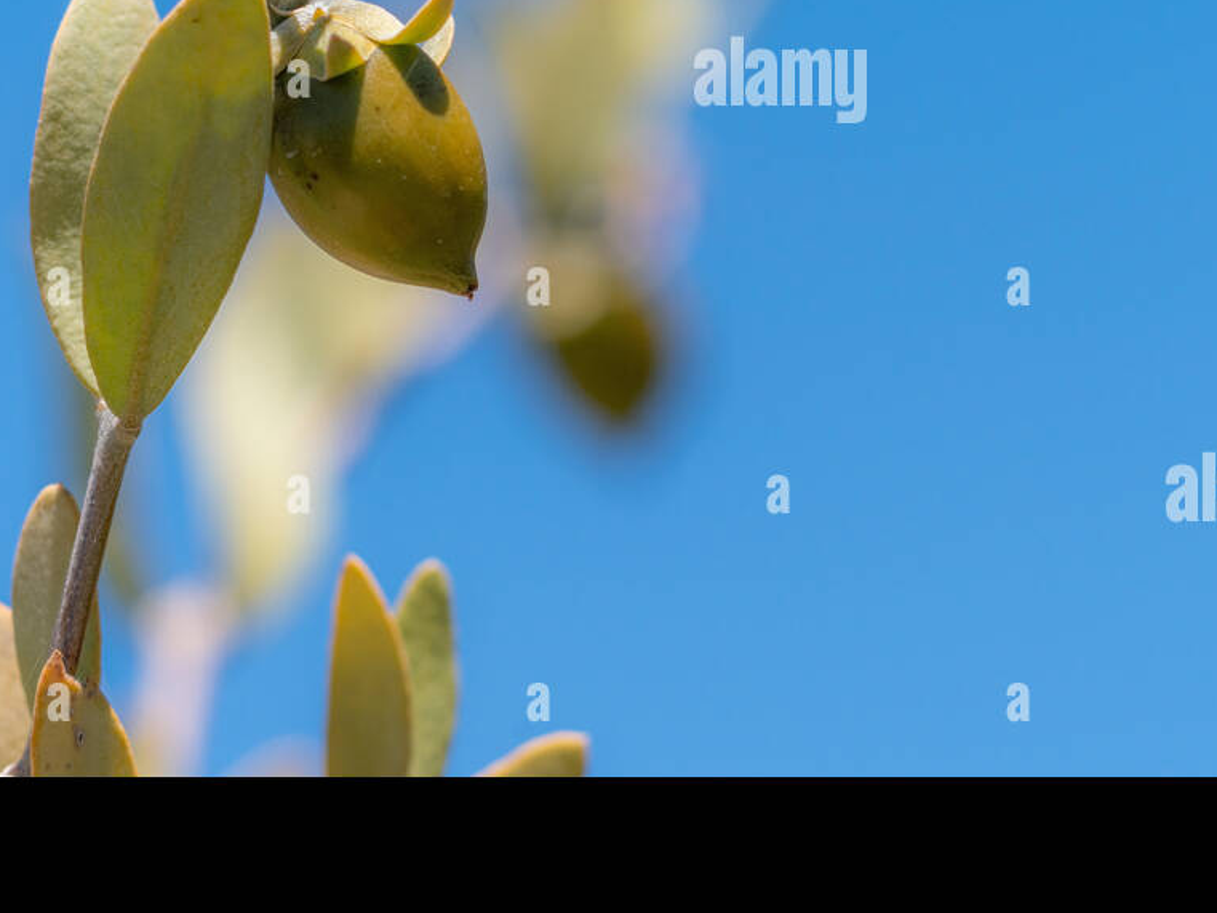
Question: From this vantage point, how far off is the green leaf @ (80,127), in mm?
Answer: 153 millimeters

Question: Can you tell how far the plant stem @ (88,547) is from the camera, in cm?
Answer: 13.3 centimeters

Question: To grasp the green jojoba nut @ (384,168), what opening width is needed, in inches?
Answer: 0.5 inches

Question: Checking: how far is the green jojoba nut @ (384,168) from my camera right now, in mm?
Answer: 150 millimeters

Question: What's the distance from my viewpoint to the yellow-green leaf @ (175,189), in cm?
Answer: 14.3 centimeters

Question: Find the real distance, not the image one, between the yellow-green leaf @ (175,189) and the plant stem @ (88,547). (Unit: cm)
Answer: 2.3 centimeters

